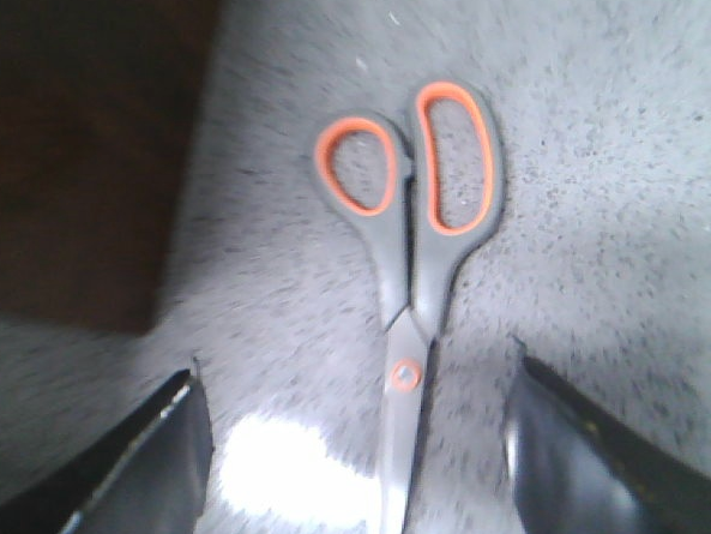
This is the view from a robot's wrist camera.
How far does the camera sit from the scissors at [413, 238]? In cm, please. 23.8 centimeters or so.
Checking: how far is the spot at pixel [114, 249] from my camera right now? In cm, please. Estimated at 21.6 centimeters.
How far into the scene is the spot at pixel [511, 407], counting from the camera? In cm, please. About 10.7 centimeters from the camera.
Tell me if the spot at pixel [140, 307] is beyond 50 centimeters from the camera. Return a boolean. False
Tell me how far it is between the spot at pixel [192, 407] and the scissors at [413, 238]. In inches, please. Best guess: 5.8 inches.
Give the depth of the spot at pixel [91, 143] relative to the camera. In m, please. That's 0.195 meters.
